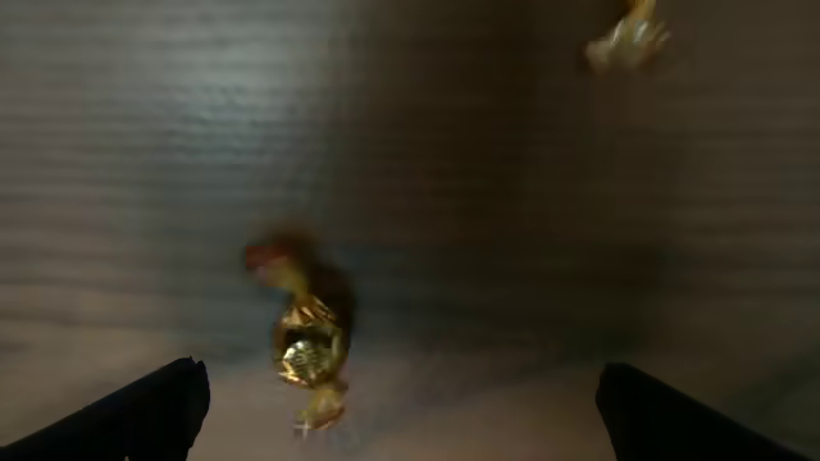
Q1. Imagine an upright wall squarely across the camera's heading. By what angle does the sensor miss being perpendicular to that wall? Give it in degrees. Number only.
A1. 18

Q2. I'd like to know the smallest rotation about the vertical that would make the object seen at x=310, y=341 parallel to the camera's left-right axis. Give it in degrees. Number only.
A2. 82

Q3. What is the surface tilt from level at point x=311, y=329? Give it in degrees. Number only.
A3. 21

